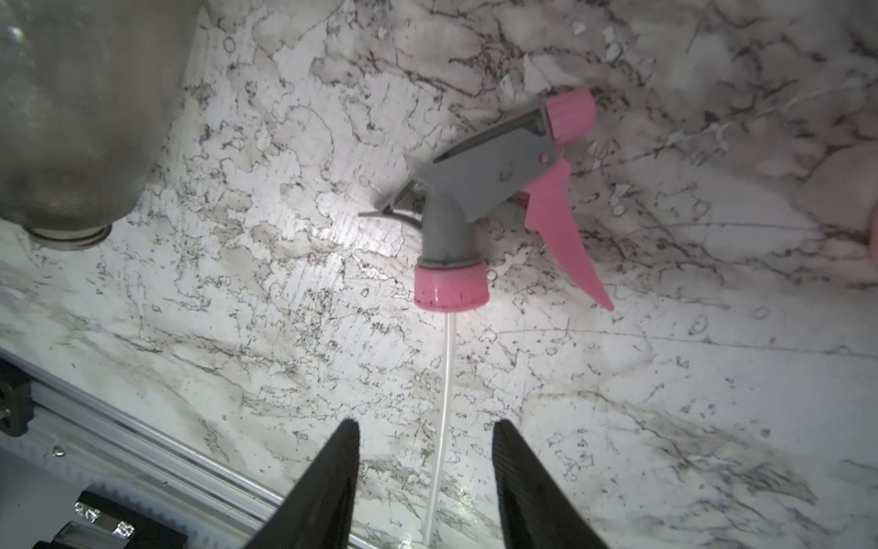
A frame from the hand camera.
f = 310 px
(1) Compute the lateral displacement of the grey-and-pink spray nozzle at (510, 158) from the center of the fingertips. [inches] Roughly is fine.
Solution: Around 1 inch to the right.
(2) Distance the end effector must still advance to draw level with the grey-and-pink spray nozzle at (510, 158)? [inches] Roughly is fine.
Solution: Still 2 inches.
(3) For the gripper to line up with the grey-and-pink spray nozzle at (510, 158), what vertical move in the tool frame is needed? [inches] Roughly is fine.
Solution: 3 inches up.
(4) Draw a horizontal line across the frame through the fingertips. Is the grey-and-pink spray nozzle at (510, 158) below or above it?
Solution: The grey-and-pink spray nozzle at (510, 158) appears above the fingertips in the frame.
